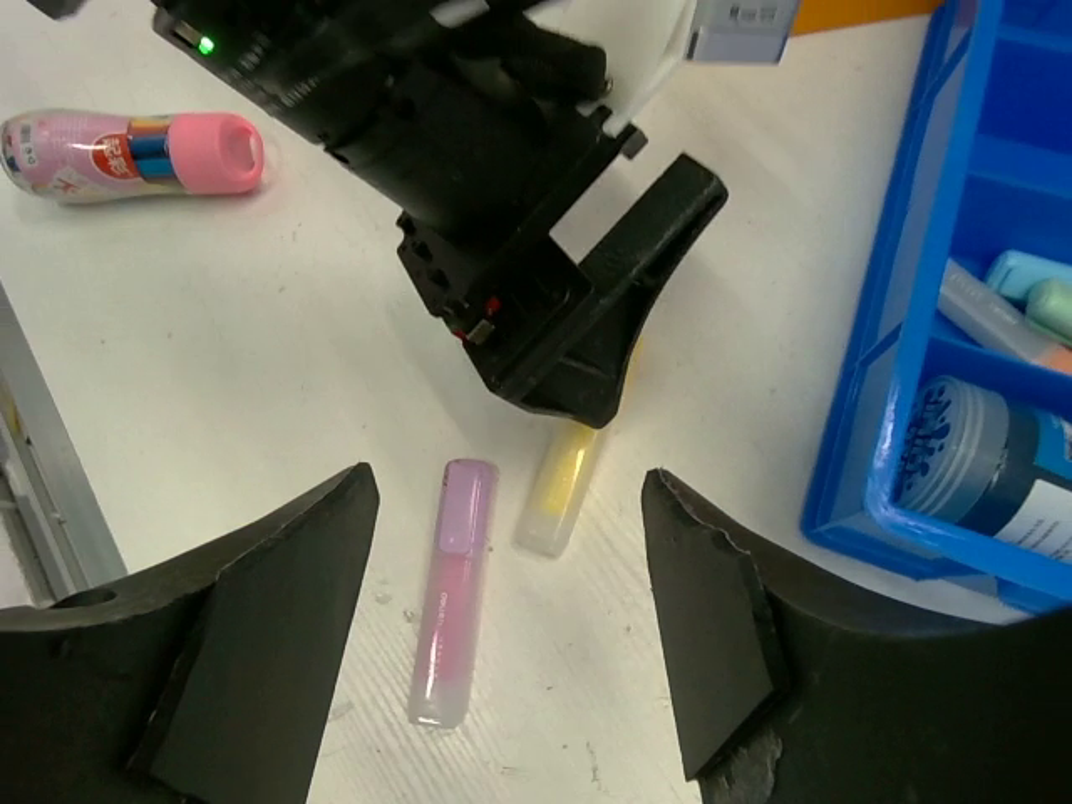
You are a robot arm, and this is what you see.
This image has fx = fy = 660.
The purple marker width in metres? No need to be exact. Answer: Just about 0.02 m.
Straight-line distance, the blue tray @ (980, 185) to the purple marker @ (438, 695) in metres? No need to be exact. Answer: I get 0.33 m.
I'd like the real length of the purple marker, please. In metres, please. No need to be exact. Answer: I'd guess 0.12 m.
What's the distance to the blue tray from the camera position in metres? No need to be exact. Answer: About 0.29 m from the camera.
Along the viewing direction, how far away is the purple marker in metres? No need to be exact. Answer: 0.28 m.
